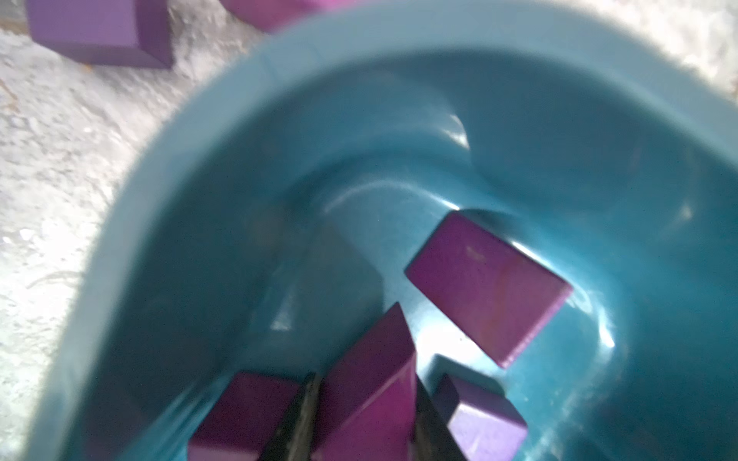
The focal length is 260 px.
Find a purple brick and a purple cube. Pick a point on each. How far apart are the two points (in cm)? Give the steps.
Purple brick: pixel (496, 292), depth ≈ 7.5 cm
Purple cube: pixel (365, 423), depth ≈ 6.8 cm
Offset across the image ≈ 4.9 cm
Depth offset = 7.5 - 6.8 = 0.7 cm
Distance = √(offset across the image² + depth offset²) = √(4.9² + 0.7²) = 4.9 cm
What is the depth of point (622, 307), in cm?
8.8
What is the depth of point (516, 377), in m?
0.104
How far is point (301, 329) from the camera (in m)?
0.098
